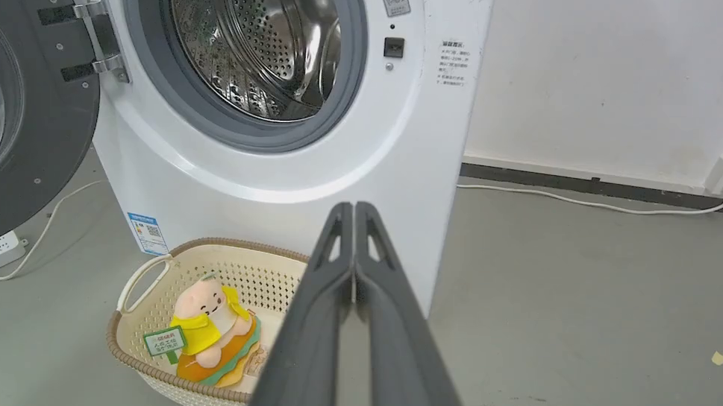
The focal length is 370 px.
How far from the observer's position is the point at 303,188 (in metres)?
0.558

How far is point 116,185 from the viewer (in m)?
0.648

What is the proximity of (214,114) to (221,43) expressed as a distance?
191mm

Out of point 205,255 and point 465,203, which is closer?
point 205,255

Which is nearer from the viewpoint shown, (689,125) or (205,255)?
(205,255)

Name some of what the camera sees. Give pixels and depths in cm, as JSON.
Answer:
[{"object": "washing machine", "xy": [257, 179], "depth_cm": 57.4}]

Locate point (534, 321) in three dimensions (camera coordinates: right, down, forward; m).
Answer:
(0.321, 0.220, 0.696)

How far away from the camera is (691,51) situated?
771 millimetres

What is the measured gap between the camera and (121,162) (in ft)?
2.001

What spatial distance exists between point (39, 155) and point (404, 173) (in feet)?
1.641

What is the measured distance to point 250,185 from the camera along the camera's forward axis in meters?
0.583

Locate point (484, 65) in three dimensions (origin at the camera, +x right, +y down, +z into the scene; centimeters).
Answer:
(29.9, -33.5, 89.1)

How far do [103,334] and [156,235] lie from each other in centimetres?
19.6

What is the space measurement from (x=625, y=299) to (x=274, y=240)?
2.260ft

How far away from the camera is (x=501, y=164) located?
3.362 feet

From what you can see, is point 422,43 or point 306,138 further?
point 306,138

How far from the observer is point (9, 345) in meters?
0.616

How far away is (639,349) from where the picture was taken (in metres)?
0.649
